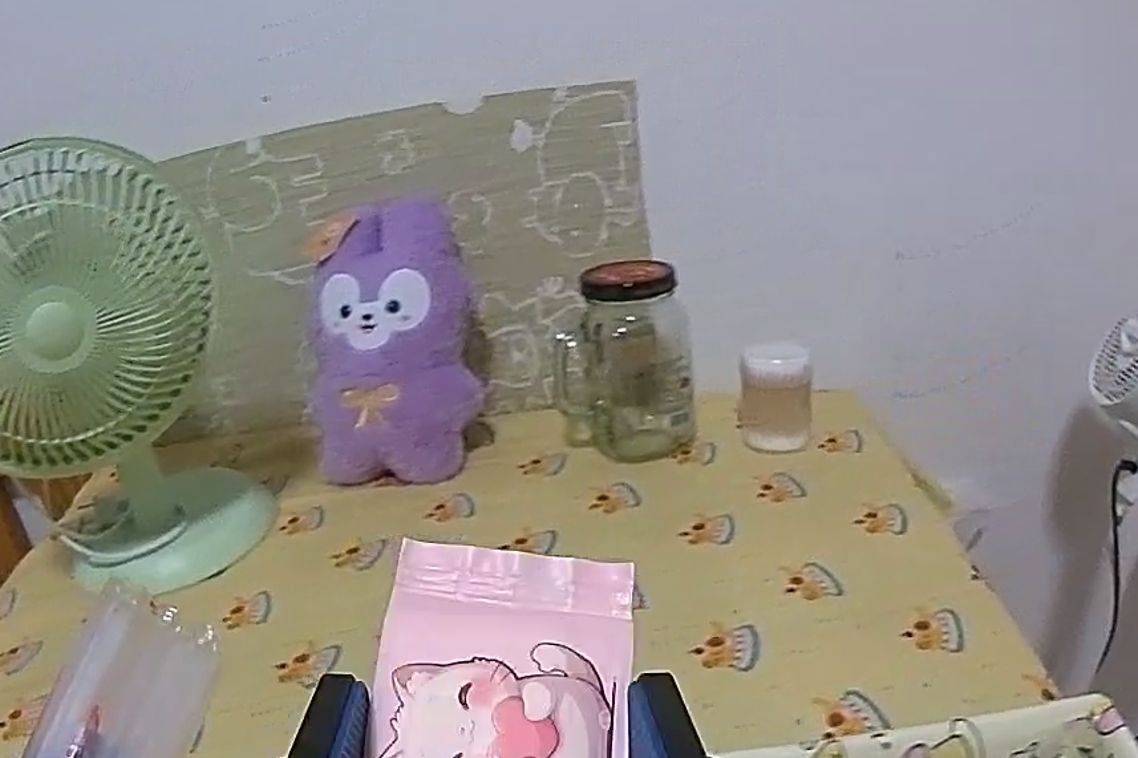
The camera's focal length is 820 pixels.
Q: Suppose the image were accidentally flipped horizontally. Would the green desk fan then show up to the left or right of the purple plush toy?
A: right
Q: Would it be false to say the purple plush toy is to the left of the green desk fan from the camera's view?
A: yes
